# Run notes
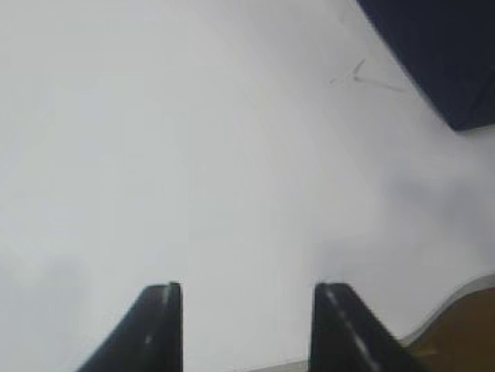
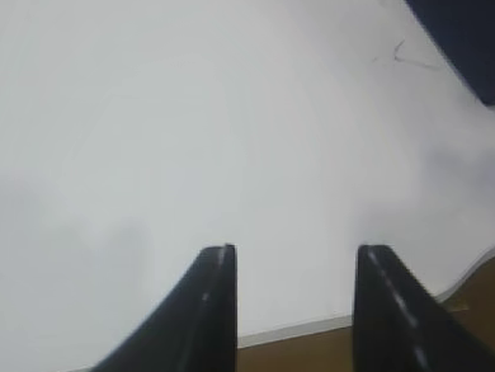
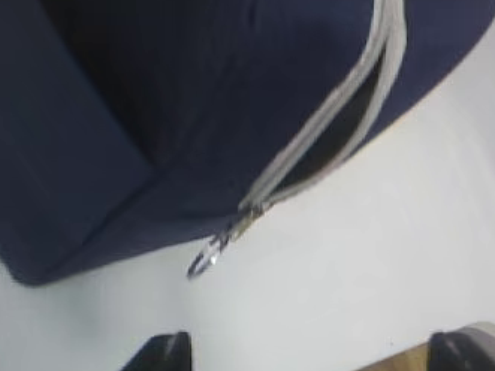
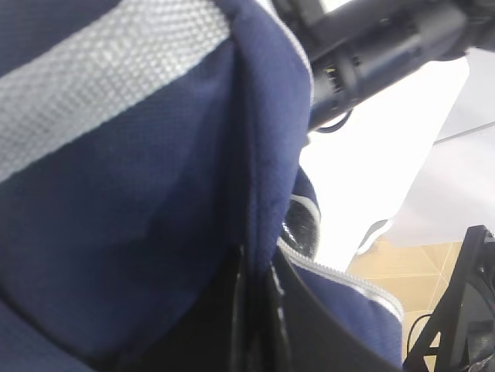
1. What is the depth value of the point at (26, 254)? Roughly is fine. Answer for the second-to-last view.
314 mm
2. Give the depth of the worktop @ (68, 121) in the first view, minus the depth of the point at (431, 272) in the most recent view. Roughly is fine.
-1232 mm
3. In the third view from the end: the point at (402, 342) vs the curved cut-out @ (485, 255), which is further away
the curved cut-out @ (485, 255)
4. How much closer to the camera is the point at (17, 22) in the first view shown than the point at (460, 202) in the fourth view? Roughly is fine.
624 mm
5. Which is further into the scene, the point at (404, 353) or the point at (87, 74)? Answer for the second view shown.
the point at (87, 74)
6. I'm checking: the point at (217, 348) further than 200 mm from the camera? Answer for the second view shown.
nope
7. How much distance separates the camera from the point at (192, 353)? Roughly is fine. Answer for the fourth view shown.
65 mm
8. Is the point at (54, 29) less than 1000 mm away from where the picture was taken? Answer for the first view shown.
yep
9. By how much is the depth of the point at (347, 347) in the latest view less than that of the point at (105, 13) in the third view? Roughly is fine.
170 mm
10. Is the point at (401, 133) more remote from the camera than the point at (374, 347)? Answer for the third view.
yep
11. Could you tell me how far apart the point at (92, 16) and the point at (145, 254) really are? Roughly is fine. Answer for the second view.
213 mm
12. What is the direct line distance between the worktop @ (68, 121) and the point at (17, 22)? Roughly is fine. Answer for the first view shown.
106 mm
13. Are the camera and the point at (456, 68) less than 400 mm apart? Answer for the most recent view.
nope
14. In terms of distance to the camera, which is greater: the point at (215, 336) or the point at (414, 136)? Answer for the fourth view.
the point at (414, 136)
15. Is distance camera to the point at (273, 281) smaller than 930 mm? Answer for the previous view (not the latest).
yep
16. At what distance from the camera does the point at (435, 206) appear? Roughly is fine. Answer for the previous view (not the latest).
497 mm
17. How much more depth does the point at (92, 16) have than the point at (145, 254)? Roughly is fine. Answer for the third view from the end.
110 mm
